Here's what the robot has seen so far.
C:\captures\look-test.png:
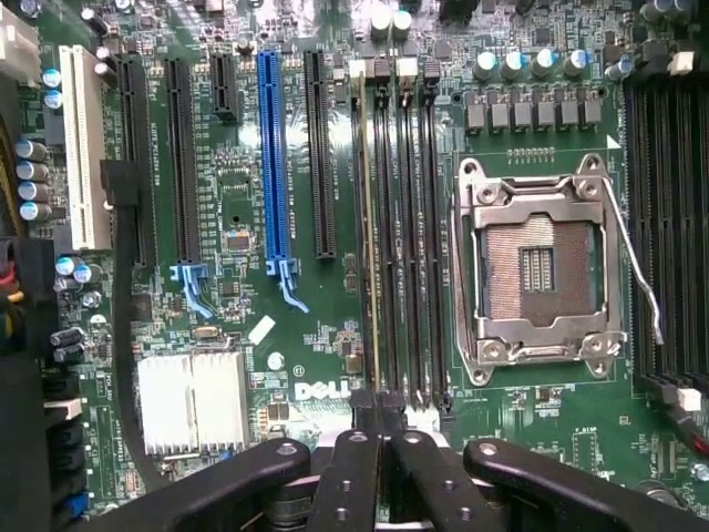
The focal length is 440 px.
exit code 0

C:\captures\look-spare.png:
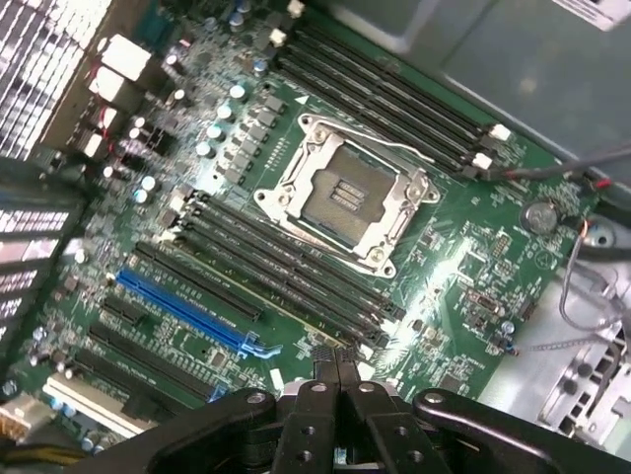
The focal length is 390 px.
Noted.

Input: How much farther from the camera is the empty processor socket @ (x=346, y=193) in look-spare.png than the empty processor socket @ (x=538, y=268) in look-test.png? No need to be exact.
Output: 5 centimetres.
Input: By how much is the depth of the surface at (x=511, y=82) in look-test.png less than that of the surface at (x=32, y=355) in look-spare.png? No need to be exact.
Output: 6 centimetres.
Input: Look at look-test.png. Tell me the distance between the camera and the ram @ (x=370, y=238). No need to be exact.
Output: About 20 centimetres.
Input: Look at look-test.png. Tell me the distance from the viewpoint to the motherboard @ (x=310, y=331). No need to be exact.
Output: About 20 centimetres.
